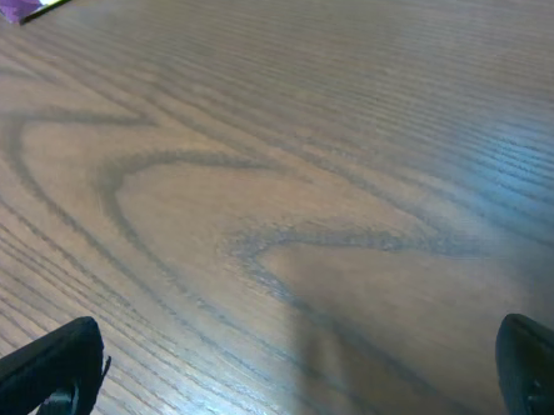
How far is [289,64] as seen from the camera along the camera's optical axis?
0.816 ft

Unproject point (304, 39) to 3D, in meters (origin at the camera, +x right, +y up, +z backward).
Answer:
(0.018, 0.107, -0.255)

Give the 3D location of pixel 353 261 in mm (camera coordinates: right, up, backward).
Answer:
(35, -25, -187)

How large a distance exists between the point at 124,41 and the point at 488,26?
241 millimetres

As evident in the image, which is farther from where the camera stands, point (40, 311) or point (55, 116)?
point (55, 116)

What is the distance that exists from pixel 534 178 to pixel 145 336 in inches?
7.77

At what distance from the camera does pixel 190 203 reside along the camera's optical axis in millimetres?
219

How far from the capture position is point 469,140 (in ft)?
0.659

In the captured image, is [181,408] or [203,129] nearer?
[181,408]

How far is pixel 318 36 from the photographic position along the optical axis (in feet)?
0.833

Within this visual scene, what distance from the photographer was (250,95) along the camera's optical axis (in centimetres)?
24.4

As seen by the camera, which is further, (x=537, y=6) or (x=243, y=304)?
(x=537, y=6)

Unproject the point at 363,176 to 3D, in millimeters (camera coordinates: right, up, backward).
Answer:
(44, 16, -205)

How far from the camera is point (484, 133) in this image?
20.1 cm

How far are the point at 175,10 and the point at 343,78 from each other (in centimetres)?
14.4

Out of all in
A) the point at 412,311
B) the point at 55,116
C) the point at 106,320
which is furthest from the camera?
the point at 55,116

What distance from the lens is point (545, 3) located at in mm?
229

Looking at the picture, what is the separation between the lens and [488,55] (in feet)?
0.725

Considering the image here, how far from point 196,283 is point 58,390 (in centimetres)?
11.1

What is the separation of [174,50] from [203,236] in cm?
14.2

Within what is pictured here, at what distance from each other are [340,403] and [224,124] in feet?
0.518

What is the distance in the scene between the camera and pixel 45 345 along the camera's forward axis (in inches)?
3.31

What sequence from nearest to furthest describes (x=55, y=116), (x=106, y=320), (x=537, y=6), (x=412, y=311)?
(x=412, y=311) → (x=106, y=320) → (x=537, y=6) → (x=55, y=116)
